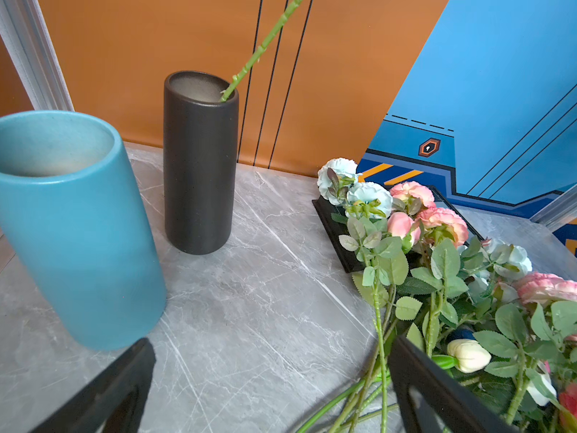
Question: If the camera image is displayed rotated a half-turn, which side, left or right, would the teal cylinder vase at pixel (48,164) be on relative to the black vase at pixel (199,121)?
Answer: Right

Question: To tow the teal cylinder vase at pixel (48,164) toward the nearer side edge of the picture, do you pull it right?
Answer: No

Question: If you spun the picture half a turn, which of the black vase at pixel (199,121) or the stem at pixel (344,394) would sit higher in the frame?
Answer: The stem

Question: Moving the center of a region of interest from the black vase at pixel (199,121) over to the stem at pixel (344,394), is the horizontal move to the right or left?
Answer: Right

